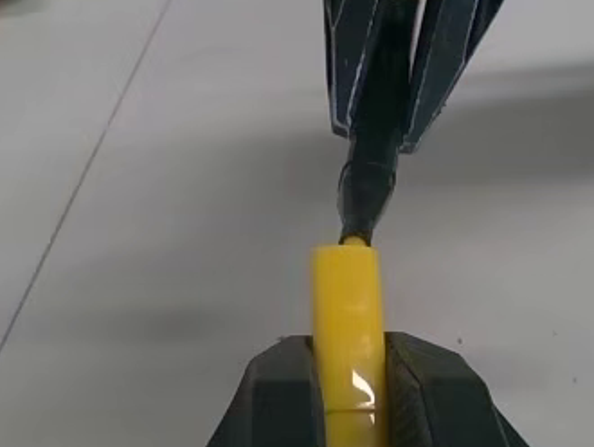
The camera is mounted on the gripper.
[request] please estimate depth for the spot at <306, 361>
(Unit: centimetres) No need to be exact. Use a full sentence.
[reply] Measured from the camera, the spot at <306, 361> is 9 cm away.
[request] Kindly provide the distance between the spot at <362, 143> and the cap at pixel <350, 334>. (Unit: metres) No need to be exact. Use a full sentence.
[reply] The Euclidean distance from the spot at <362, 143> to the cap at pixel <350, 334> measures 0.04 m.
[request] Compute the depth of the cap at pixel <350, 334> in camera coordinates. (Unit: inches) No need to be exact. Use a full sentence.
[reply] Measured from the camera, the cap at pixel <350, 334> is 4 in away.
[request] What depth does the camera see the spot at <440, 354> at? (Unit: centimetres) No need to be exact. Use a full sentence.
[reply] The z-distance from the camera to the spot at <440, 354> is 9 cm.
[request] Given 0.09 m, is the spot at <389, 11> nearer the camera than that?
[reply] no
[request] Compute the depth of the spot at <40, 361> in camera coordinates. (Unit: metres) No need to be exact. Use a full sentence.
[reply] From the viewpoint of this photo, the spot at <40, 361> is 0.24 m away.
